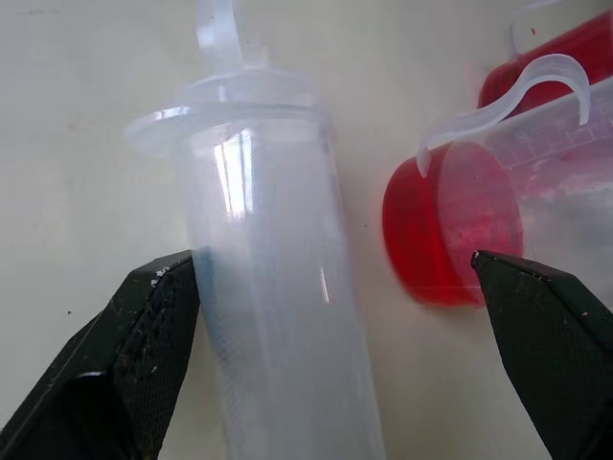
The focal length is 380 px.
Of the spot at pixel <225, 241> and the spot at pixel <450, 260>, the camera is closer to the spot at pixel <225, 241>.
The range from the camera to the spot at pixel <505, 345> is 0.086 m.
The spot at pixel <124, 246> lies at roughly 0.097 m from the camera.
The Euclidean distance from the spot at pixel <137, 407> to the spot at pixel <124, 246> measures 0.047 m.
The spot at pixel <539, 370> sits 0.073 m from the camera.
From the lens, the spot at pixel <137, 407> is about 0.063 m away.
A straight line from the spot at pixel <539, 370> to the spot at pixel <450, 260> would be 0.062 m long.
